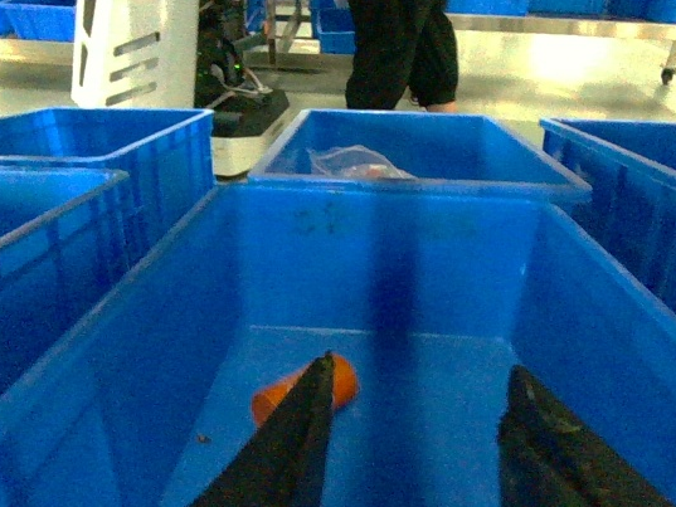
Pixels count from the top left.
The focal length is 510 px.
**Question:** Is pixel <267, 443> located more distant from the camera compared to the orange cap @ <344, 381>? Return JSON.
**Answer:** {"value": false}

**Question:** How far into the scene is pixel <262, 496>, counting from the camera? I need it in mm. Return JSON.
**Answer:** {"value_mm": 65}

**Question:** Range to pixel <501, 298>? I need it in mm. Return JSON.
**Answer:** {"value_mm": 512}

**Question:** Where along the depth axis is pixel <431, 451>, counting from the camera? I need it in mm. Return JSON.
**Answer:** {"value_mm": 393}

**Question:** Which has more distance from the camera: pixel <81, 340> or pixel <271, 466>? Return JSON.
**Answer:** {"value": "pixel <81, 340>"}

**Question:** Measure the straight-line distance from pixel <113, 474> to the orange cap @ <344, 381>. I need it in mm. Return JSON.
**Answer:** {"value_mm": 200}

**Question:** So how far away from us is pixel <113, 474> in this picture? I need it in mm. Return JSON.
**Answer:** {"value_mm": 269}

